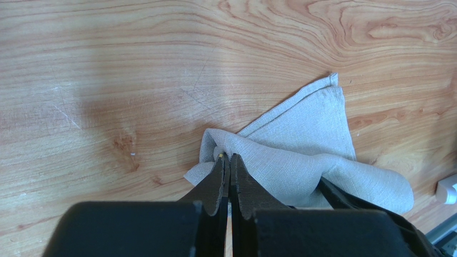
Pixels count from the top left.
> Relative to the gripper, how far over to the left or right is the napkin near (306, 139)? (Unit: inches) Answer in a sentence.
Centering the tool tip on the napkin near (306, 139) calls for a sideways translation of 2.8 in to the right.
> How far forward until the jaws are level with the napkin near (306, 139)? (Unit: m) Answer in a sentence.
The fingertips would draw level with the napkin near (306, 139) after a forward move of 0.053 m.
